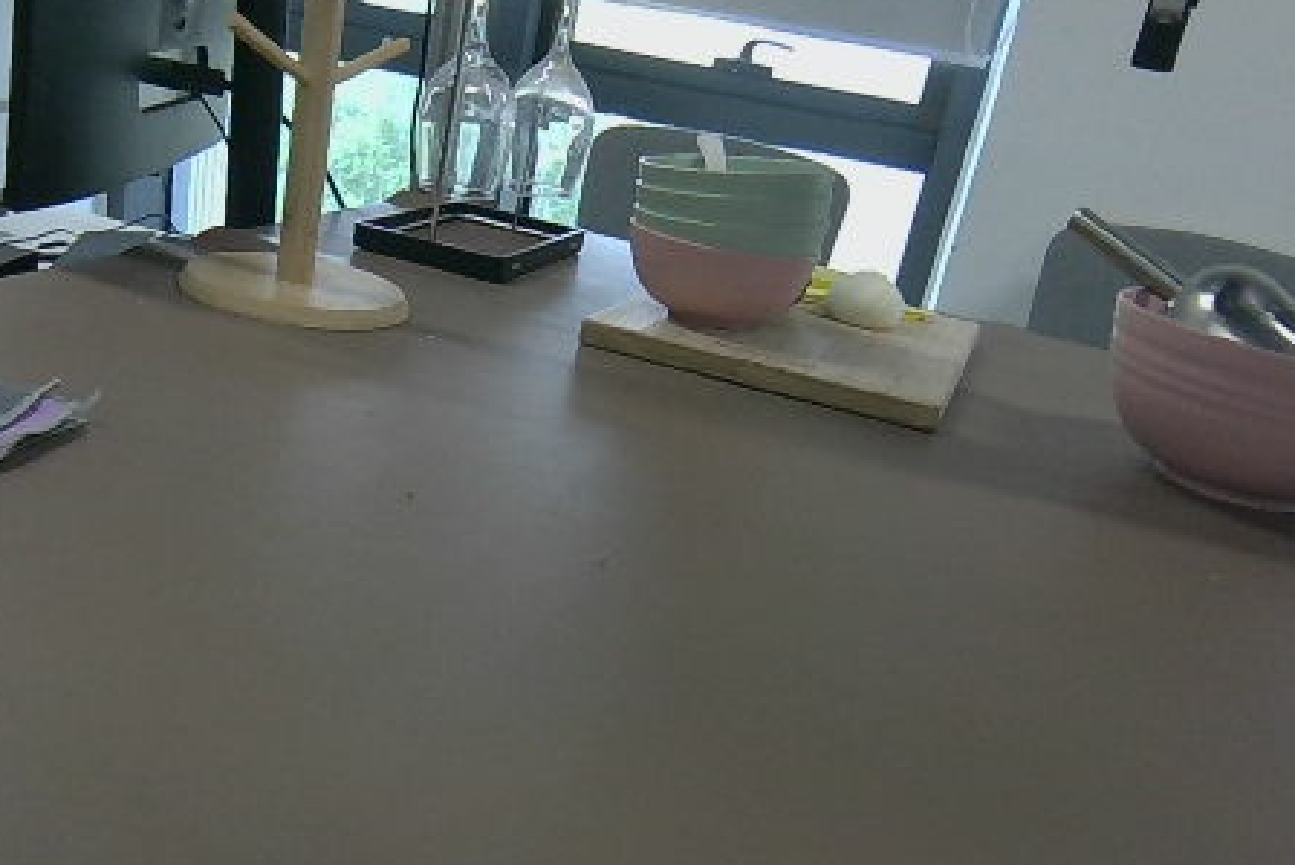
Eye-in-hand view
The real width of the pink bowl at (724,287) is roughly 5 centimetres.
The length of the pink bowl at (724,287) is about 11 centimetres.
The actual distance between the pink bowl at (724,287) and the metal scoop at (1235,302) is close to 30 centimetres.
